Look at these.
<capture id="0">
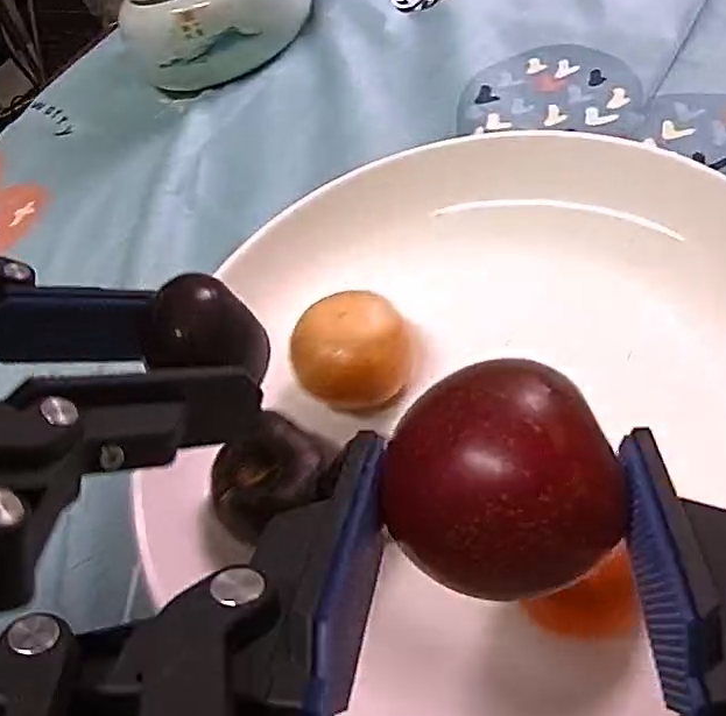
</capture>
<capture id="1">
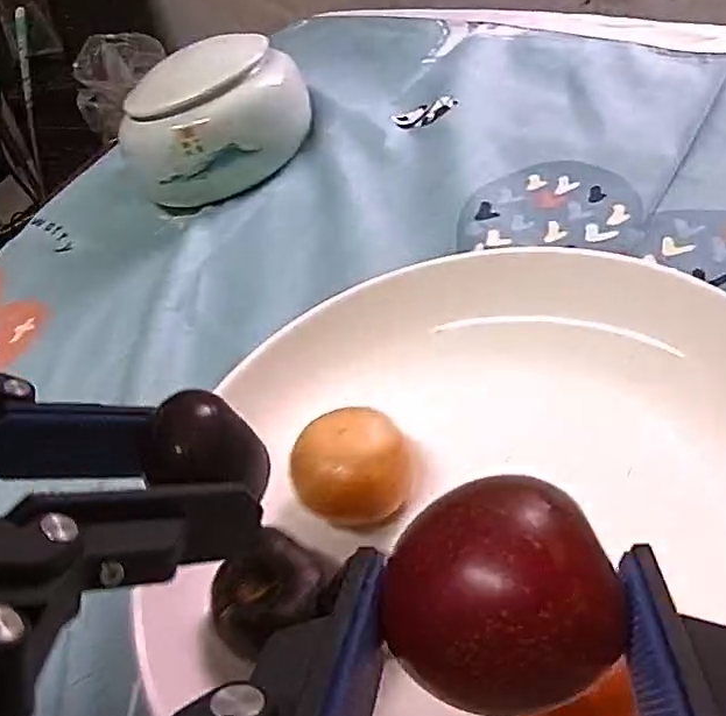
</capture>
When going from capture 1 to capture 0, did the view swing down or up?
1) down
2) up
1)
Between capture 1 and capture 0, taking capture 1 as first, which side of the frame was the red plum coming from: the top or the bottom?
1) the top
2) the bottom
2)
